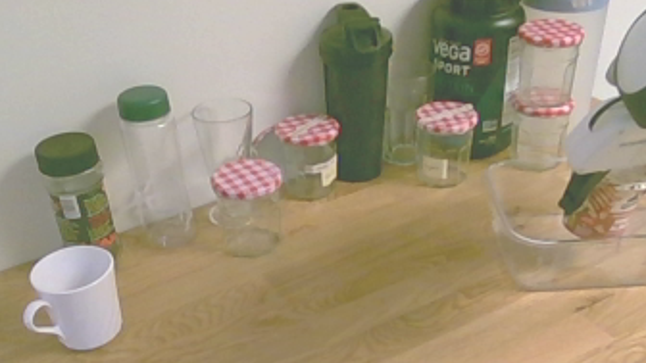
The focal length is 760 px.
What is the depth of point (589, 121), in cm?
68.4
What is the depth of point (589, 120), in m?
0.693
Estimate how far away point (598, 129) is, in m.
0.684
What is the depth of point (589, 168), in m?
0.718
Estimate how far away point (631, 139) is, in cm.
70.0
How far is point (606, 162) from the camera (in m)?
0.719
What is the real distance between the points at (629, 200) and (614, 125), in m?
0.199
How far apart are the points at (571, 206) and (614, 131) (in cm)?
15.1
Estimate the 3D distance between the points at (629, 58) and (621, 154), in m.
0.178
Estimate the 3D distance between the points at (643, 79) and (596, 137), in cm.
14.9
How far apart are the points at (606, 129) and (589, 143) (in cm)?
2.2
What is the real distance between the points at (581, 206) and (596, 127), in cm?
13.9
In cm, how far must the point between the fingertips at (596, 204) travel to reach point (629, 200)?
3.8
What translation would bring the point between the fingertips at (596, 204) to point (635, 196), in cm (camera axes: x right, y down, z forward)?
4.0, -0.8, -0.7
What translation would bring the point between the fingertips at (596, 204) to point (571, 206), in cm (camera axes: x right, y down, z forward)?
-3.7, 0.5, -2.8
